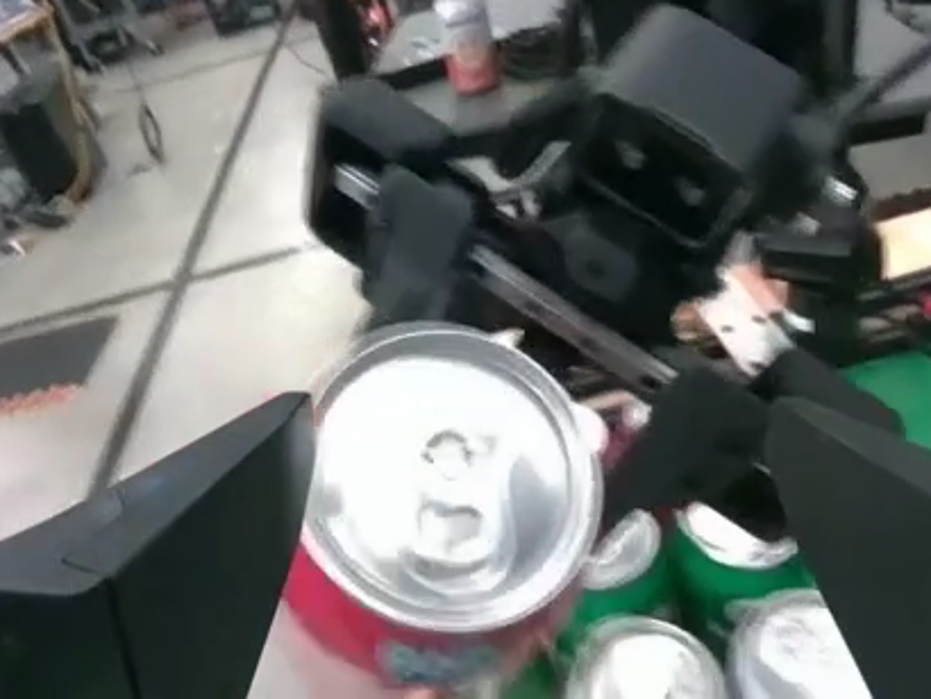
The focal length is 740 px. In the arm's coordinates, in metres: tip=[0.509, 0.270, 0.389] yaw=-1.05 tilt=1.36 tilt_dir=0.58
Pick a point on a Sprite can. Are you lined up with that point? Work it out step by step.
Sprite can: pixel (739, 566)
Where the gripper would land if lowered vertically: (586, 552)
Offset right in the picture ≈ 0.043 m
Offset up in the picture ≈ 0.123 m
Picture right, in the arm's axes = (cos(yaw), sin(yaw)) = (cos(-1.05), sin(-1.05)) = (0.498, -0.867)
Picture up, in the arm's axes = (-sin(yaw), cos(yaw)) = (0.867, 0.498)
Move = offset right × picture right + offset up × picture up = 0.043 × (0.498, -0.867) + 0.123 × (0.867, 0.498) = (0.128, 0.024) m
Goal = tip + move = (0.509, 0.270) + (0.128, 0.024) = (0.637, 0.294) m
Distance to move = √(0.128² + 0.024²) = 0.130 m
Lined up (within 0.02 m)? 0.130 ≥ 0.02, so no
